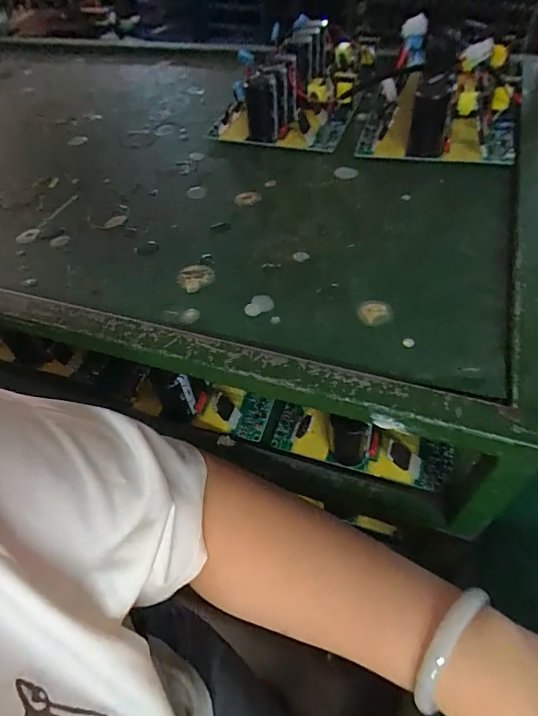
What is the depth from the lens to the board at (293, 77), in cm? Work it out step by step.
Edges: (320, 19), (274, 147)
Actual span across the view ≈ 15.1 cm
Span in pixels = √((320 - 274)² + (147 - 19)²) = 136 px
Focal length ≈ 440 px
Distance = focal length × actual span / span in pixels = 440 × 15.1 / 136 = 48.9 cm
